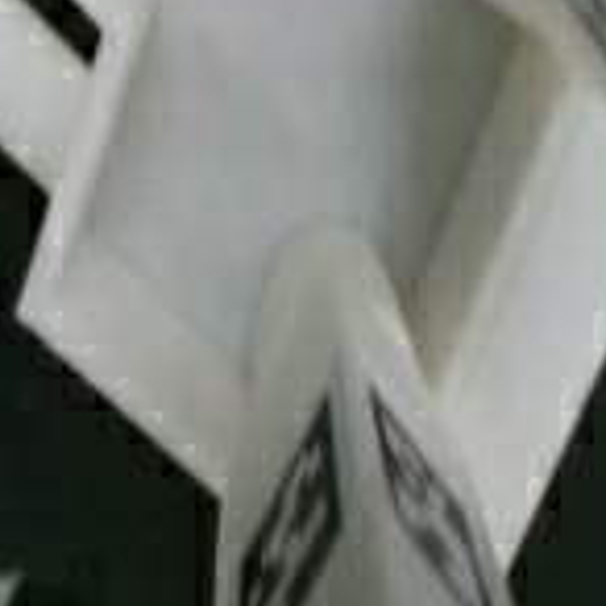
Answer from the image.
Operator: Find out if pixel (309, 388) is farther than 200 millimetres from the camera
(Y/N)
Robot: N
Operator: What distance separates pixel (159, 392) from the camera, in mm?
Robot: Pixel (159, 392) sits about 119 millimetres away.
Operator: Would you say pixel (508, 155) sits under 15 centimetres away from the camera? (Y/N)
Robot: Y
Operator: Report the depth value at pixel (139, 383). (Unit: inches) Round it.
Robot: Approximately 5 inches.
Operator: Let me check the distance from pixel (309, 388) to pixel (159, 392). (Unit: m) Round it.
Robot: Roughly 0.03 metres.
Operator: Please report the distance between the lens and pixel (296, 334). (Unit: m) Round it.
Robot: Roughly 0.12 metres from the viewpoint.
